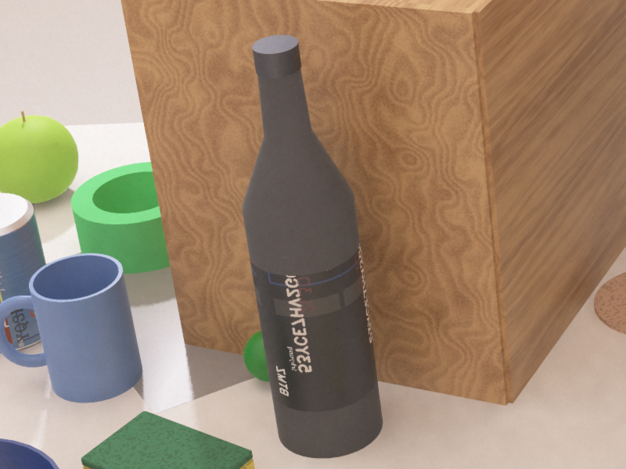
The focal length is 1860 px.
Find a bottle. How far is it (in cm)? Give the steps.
Location: (307, 273)
Endpoints: (250, 255), (358, 237)
Apparent size = √((358 - 250)² + (255 - 237)²) = 109 px
Physical size ≈ 7.4 cm
Distance = focal length × physical size / apparent size = 1860 × 7.4 / 109 = 126.3 cm
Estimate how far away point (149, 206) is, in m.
1.652
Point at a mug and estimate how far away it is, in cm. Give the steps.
Location: (80, 327)
Endpoints: (51, 262), (79, 401)
Apparent size = √((79 - 51)² + (401 - 262)²) = 142 px
Physical size ≈ 10.9 cm
Distance = focal length × physical size / apparent size = 1860 × 10.9 / 142 = 142.8 cm
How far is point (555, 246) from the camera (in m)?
1.373
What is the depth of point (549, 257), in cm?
136.6
